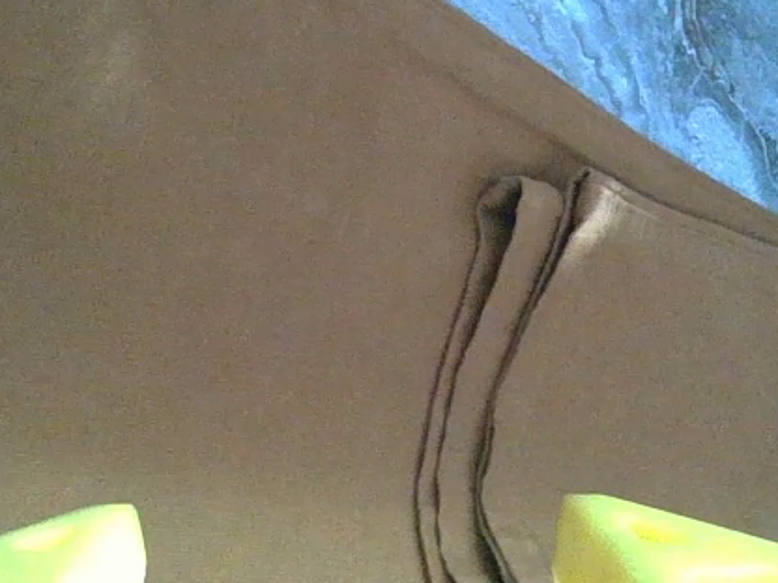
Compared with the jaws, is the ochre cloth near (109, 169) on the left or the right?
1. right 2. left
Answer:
2
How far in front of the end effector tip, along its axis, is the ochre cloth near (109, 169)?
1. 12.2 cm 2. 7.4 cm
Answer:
1
